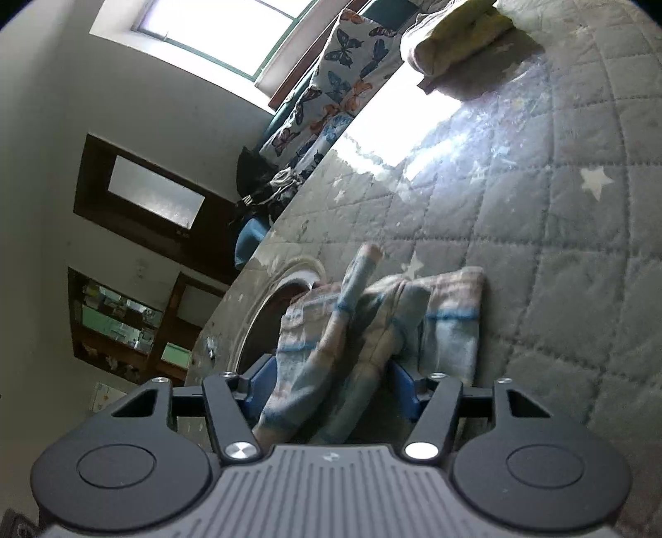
Could you estimate how far the point at (241, 223) is from the camera? Roughly is fine. 180 centimeters
Could you estimate how far the point at (555, 264) is from the camera? Roughly is fine. 12 centimeters
Could you estimate how far the point at (134, 319) is from the camera? Roughly is fine. 342 centimeters
Could you estimate how far the cloth near (451, 315) is from the camera? Roughly is fine. 16 centimeters
Could you estimate how far the point at (495, 71) is from the camera? Roughly is fine. 21 centimeters
Could you estimate how far the point at (227, 431) is from the camera? Roughly is fine. 6 centimeters
Camera-to-point at (375, 320) range? Roughly is fine. 16 centimeters
